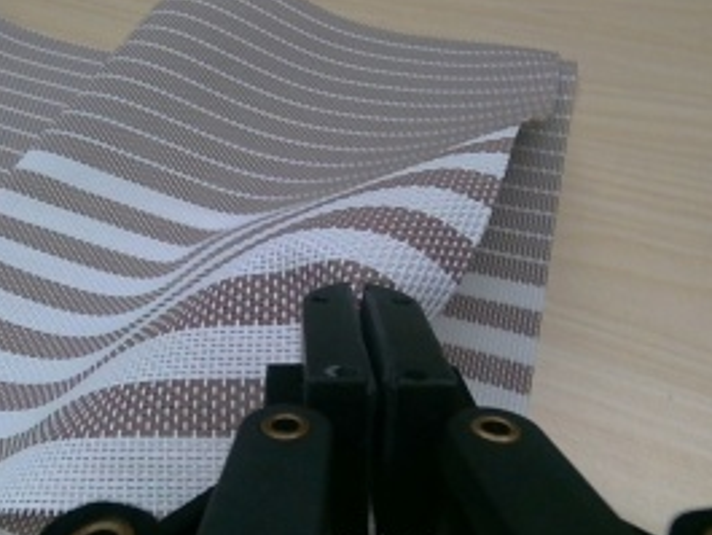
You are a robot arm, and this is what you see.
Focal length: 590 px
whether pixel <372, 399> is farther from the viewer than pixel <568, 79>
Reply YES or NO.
NO

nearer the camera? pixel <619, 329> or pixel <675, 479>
pixel <675, 479>

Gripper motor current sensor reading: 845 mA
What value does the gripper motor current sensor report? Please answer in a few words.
845 mA

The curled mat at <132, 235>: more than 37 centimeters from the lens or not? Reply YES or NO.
NO

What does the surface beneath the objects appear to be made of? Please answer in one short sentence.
The surface appears to be made of light-coloured wood or a wood-effect laminate.

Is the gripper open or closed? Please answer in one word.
Closed

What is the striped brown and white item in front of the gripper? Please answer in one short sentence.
It appears to be a woven placemat that is folded or curled over.

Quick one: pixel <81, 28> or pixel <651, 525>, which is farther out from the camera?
pixel <81, 28>

